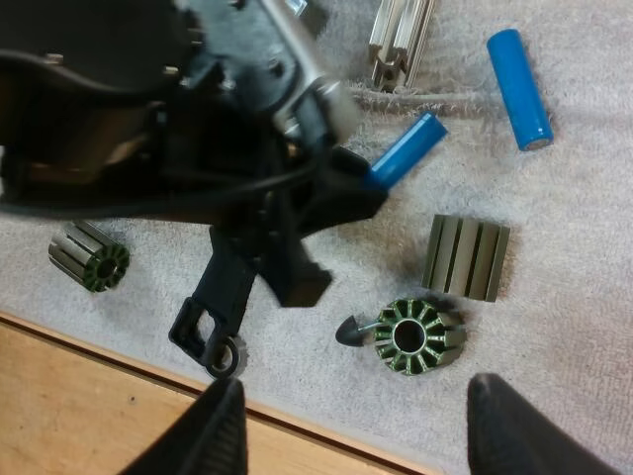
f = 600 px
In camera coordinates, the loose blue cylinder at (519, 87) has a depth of 12.5 in.
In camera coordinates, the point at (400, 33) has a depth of 13.5 in.
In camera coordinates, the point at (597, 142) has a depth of 12.3 in.
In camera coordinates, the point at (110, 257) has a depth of 17.2 in.
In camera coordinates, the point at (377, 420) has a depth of 14.0 in.
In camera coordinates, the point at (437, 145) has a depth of 13.9 in.
